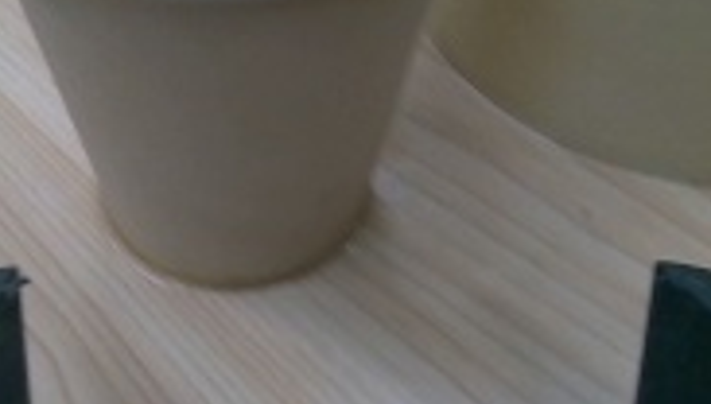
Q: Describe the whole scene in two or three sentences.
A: A tapered, cup-like container stands on a pale surface with a wood-grain pattern, and part of another rounded object shows at the upper right. Dark gripper tips are visible at the lower left and lower right edges. The picture is somewhat blurry.
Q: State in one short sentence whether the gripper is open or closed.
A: The gripper is open.
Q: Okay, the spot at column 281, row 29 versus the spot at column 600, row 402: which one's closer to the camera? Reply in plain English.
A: For the spot at column 281, row 29 versus the spot at column 600, row 402, closer to the camera is the spot at column 281, row 29.
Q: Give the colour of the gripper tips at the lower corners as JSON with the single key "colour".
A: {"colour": "black"}
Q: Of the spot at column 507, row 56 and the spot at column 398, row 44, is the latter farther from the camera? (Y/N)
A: N
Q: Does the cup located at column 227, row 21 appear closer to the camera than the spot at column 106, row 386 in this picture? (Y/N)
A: Y
